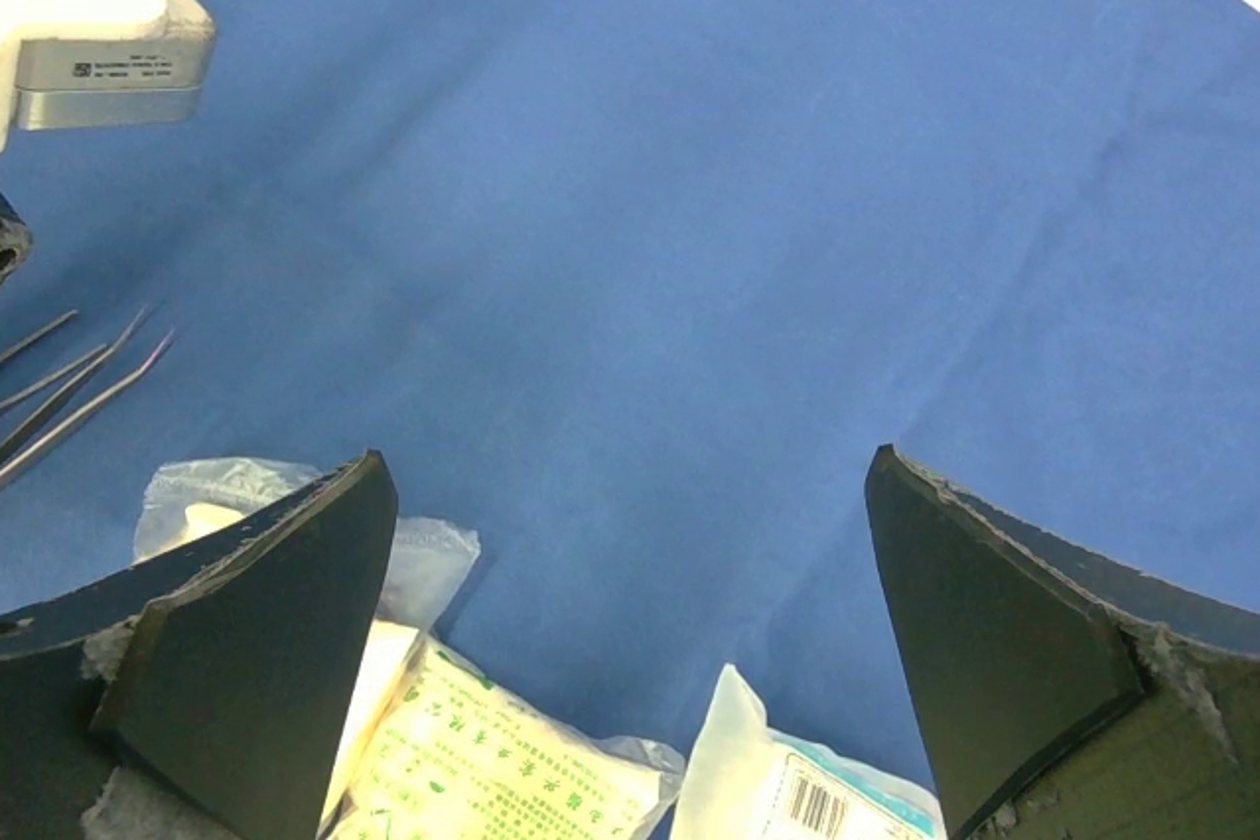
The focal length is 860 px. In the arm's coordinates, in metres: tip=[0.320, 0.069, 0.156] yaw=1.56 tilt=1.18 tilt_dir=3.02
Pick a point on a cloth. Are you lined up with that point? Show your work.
Cloth: at (661, 198)
Spot straight below the gripper: (522, 543)
Error right in the image ≈ 0.049 m
Error up in the image ≈ 0.132 m
Image right, in the arm's axes = (cos(yaw), sin(yaw)) = (cos(1.56), sin(1.56)) = (0.011, 1.000)
Image up, in the arm's axes = (-sin(yaw), cos(yaw)) = (-1.000, 0.011)
Move = error right × image right + error up × image up = 0.049 × (0.011, 1.000) + 0.132 × (-1.000, 0.011) = (-0.131, 0.050) m
Target = tip + move = (0.320, 0.069) + (-0.131, 0.050) = (0.189, 0.119) m
Length of the move = √((-0.131)² + 0.050²) = 0.140 m
Lined up (within 0.02 m)? 0.140 ≥ 0.02, so no
